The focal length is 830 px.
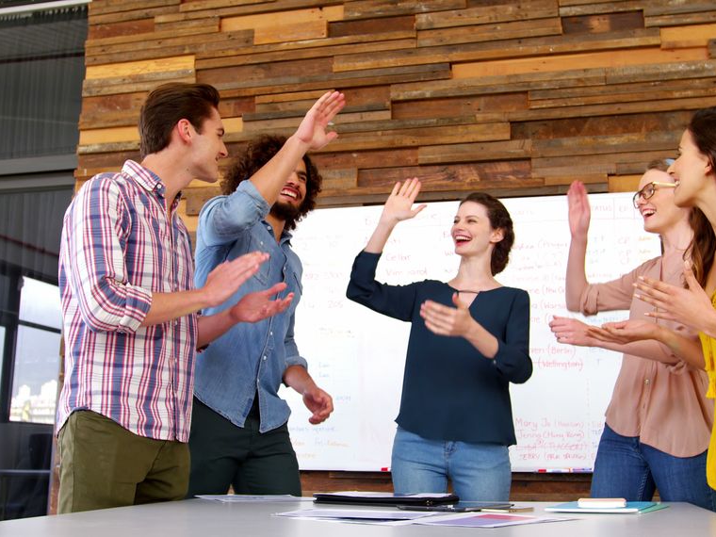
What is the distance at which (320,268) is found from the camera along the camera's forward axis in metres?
3.58

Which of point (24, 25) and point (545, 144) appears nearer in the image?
point (545, 144)

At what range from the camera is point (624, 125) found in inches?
136

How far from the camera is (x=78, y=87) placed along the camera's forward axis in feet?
14.6

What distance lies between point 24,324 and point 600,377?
2879mm

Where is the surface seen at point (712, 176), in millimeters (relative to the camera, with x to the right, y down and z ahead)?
(712, -184, 1651)

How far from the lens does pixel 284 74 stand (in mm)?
3896

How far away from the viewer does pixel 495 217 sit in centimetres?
252

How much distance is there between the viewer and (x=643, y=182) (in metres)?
2.49

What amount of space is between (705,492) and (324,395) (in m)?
0.98

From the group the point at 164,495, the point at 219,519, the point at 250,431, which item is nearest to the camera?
the point at 219,519

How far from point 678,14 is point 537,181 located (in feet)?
3.06

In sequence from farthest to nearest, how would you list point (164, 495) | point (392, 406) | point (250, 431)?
point (392, 406)
point (250, 431)
point (164, 495)

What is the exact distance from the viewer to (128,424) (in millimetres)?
1591

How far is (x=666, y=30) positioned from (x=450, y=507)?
9.16 feet

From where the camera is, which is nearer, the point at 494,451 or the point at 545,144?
the point at 494,451

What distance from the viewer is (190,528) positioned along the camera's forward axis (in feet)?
3.46

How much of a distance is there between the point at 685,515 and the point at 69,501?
1.07 metres

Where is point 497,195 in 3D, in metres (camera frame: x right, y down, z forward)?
(0.59, -0.31, 3.47)

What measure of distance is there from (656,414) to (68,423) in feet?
4.62

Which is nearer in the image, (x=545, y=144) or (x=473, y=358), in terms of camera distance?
(x=473, y=358)

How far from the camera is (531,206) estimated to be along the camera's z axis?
11.3ft

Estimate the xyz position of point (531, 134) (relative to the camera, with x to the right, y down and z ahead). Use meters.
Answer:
(0.75, -0.58, 3.54)
